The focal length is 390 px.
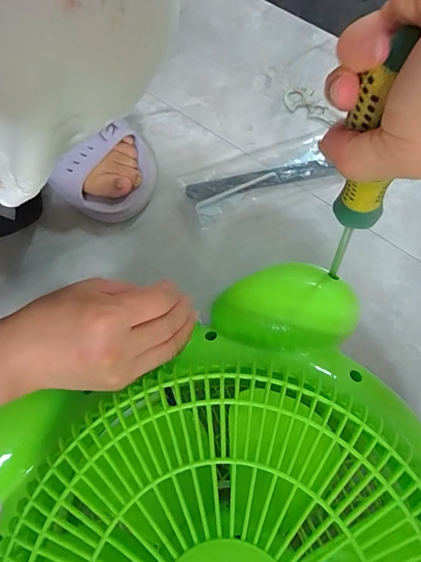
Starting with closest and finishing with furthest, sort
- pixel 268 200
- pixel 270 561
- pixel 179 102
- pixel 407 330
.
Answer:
1. pixel 270 561
2. pixel 407 330
3. pixel 268 200
4. pixel 179 102

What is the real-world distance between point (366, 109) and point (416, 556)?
0.214 meters

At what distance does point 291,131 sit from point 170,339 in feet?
1.076

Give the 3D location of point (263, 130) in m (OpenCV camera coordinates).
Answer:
(0.064, -0.180, 0.463)

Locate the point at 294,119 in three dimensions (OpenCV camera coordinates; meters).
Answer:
(0.102, -0.196, 0.468)

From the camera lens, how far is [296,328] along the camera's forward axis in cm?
29.2

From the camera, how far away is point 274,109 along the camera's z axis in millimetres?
473

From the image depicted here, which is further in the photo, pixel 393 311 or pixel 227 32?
pixel 227 32

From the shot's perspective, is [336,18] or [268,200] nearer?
[268,200]

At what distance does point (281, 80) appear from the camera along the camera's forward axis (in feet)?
1.596

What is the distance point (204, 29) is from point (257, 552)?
0.571 metres

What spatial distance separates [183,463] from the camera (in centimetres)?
21.8

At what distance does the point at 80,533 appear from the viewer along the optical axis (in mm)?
209

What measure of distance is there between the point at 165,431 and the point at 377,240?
0.308 metres

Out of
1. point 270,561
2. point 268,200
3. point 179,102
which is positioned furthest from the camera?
point 179,102

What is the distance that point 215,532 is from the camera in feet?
0.671

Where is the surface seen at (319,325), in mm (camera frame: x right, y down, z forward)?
(83, 33, 292)

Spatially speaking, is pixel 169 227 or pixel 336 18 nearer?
pixel 169 227

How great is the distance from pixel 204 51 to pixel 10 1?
452mm

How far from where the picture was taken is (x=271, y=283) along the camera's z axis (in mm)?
302

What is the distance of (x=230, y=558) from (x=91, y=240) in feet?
1.094

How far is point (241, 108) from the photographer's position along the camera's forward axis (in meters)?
0.474

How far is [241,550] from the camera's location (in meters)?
0.199
